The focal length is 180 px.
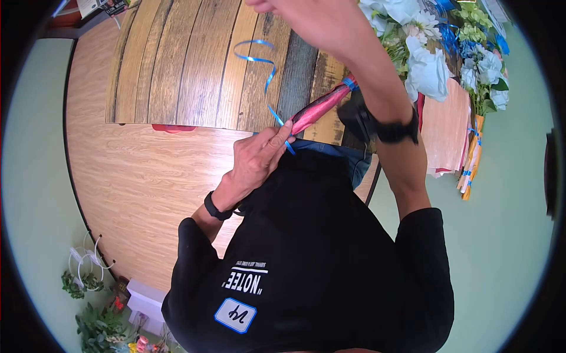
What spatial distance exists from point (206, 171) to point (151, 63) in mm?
905

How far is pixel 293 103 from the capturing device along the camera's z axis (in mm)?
312

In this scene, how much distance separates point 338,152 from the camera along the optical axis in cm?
53.6

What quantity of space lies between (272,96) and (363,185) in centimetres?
111.3

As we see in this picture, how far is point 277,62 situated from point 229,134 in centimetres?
81.6

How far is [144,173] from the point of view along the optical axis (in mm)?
1071

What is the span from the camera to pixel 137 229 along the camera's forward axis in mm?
1255

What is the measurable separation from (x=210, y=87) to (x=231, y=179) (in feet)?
0.575

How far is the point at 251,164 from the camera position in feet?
0.870

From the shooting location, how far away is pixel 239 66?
281mm

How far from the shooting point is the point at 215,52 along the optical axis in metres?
0.264

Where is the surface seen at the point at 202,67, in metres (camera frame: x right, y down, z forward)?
(-0.146, -0.199, 0.273)

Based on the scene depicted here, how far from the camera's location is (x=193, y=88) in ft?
0.936

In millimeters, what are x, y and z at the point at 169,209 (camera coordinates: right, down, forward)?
(-874, 277, 1215)

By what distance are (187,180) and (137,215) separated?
2.272 ft

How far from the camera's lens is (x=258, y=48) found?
27.0 centimetres

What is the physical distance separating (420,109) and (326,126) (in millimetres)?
246

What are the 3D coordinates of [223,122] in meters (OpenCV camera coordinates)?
(-0.105, -0.095, 0.312)
